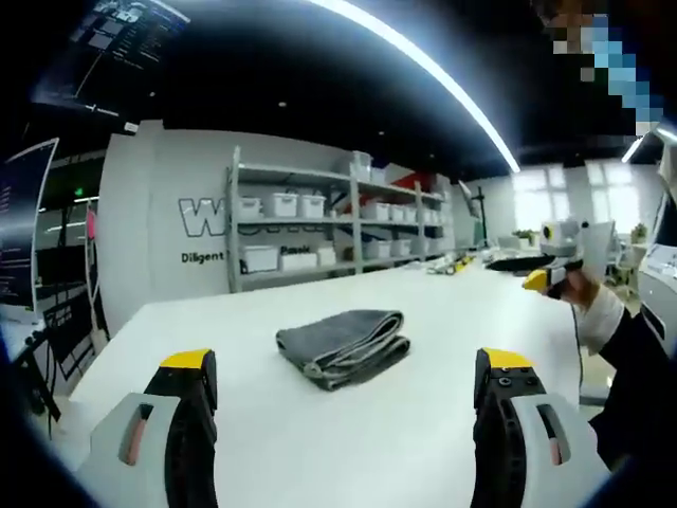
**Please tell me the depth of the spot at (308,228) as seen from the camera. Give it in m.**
3.122 m

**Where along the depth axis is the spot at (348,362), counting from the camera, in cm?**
29.3 cm

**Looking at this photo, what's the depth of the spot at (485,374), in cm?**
8.0 cm

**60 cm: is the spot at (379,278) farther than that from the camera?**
Yes

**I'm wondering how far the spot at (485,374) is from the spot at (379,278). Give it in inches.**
45.8 in

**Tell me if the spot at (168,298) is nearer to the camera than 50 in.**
No

